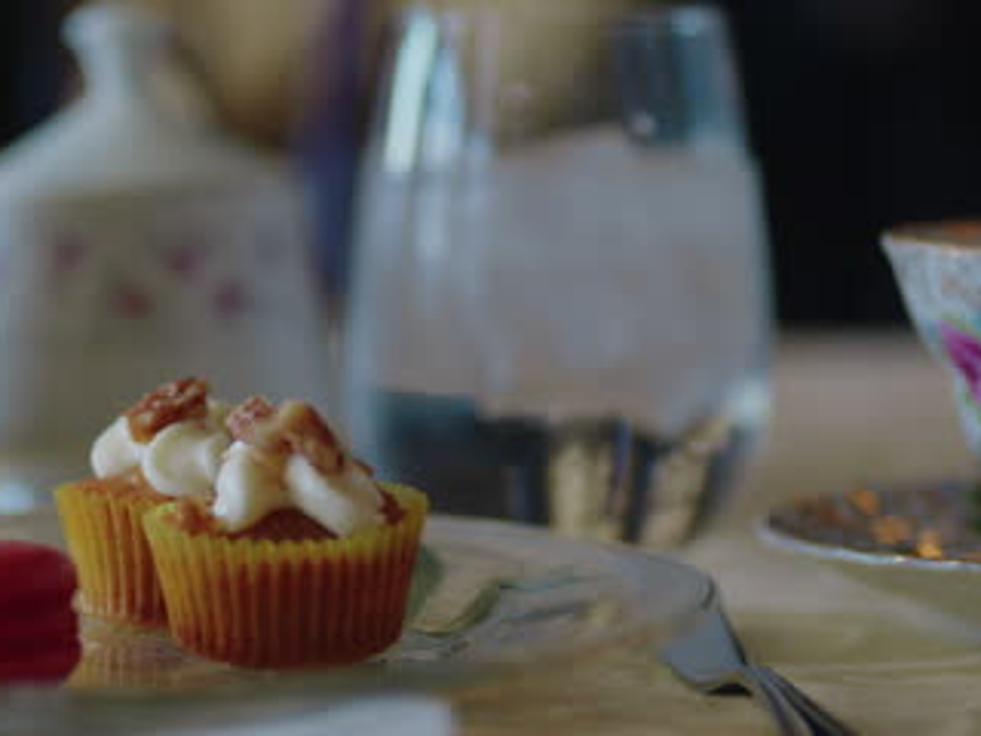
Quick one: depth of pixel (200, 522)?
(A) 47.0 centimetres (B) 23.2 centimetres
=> A
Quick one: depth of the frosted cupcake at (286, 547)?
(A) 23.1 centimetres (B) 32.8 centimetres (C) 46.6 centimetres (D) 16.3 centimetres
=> C
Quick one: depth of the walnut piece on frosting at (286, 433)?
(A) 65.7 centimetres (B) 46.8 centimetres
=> B
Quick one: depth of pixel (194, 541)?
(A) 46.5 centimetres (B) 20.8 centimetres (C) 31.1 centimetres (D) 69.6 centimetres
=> A
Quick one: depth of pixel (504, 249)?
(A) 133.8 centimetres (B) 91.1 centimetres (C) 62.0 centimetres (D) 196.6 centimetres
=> C
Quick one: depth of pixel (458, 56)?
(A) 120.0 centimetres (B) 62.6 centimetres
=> B
